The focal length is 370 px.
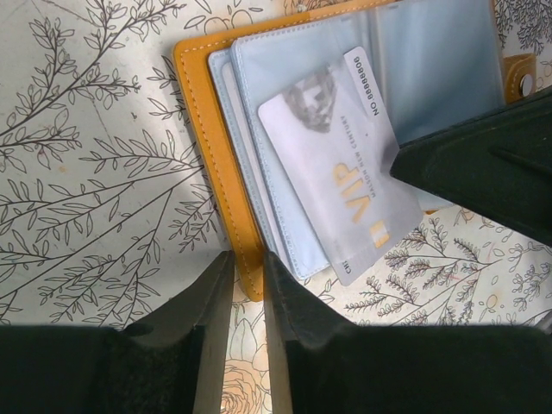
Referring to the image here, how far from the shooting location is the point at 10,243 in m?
0.115

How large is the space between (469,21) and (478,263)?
130 millimetres

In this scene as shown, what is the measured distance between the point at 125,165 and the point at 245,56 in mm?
56

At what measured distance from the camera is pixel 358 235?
16.3cm

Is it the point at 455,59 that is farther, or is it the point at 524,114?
the point at 455,59

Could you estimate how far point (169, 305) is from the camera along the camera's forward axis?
3.46 inches

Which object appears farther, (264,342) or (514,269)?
(514,269)

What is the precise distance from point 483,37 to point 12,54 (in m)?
0.195

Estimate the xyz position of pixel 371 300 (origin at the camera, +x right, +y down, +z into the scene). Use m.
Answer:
(0.048, 0.047, 0.189)

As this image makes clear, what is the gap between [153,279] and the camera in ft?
0.453

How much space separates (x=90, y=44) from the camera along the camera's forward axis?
116 mm

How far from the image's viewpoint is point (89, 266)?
0.127m

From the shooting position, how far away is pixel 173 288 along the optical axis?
0.467 ft

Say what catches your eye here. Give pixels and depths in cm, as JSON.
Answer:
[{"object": "credit card", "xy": [335, 172], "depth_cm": 15.2}]

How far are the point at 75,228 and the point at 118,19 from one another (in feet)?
0.233

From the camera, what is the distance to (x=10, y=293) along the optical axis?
117mm

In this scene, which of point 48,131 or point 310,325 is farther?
point 48,131

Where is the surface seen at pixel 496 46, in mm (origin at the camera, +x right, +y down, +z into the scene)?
(107, -78, 187)
